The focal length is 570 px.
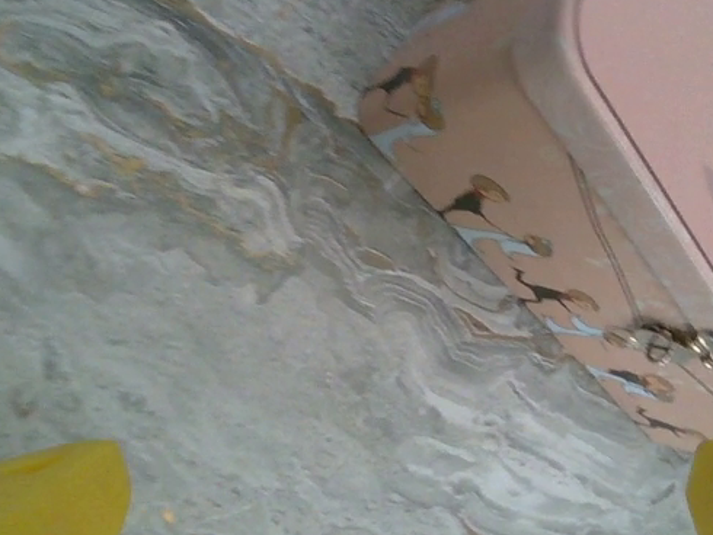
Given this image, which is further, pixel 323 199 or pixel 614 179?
pixel 323 199

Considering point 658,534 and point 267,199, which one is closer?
point 267,199

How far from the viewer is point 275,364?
0.174 meters

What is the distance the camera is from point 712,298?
15.2 centimetres

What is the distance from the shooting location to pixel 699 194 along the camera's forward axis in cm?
14.5

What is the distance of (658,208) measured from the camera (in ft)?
0.444

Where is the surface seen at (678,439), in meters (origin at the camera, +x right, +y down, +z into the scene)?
(0.152, 0.082, 0.259)

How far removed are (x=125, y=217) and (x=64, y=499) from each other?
0.085 meters

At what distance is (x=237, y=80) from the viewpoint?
0.167 metres

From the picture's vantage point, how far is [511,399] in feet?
0.748

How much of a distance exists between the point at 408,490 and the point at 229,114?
0.453ft

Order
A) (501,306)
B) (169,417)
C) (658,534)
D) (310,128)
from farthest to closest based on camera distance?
(658,534), (501,306), (310,128), (169,417)

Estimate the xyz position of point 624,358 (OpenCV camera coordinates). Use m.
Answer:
(0.105, 0.035, 0.215)

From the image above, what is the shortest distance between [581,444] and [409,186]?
14.6 cm

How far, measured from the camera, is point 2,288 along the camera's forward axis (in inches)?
5.41

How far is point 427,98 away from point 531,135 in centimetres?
3.3

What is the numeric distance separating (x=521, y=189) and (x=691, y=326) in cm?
7.0

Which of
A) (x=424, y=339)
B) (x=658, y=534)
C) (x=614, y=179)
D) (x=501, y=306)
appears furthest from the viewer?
(x=658, y=534)

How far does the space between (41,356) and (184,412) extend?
3.8 cm

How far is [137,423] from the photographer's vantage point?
153 millimetres

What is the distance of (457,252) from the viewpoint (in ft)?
0.696

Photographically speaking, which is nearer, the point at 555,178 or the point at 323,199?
the point at 555,178

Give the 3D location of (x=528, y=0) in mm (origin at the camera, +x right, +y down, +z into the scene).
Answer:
(41, -64, 132)
